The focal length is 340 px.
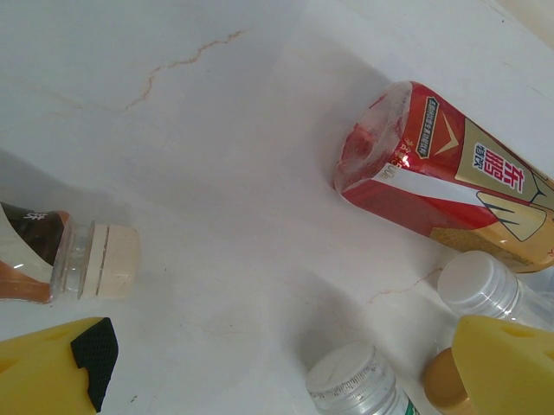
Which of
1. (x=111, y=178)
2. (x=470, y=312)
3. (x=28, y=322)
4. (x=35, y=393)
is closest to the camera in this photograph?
(x=35, y=393)

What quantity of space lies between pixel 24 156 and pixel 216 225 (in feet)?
0.320

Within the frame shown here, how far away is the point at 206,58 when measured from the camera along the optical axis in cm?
20.9

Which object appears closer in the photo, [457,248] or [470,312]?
[470,312]

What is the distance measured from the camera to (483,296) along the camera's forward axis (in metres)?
0.186

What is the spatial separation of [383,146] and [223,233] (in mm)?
96

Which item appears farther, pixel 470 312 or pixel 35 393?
pixel 470 312

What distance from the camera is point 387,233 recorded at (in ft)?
0.738

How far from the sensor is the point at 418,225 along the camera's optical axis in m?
0.204

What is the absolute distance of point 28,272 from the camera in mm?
120

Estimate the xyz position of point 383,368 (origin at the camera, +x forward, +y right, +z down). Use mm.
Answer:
(157, 49, 75)

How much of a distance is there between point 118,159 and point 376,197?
0.140m

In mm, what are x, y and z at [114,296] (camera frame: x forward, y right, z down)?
(140, -67, 37)

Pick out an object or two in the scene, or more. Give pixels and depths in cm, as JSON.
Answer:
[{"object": "white-capped bottle", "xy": [356, 381], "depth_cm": 14.9}, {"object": "cream cap", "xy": [114, 262], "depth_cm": 13.5}]

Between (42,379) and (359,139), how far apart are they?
7.23 inches

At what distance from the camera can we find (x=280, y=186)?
20.5 cm

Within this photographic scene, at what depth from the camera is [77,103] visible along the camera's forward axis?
0.175 metres

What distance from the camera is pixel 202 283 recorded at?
0.176 metres
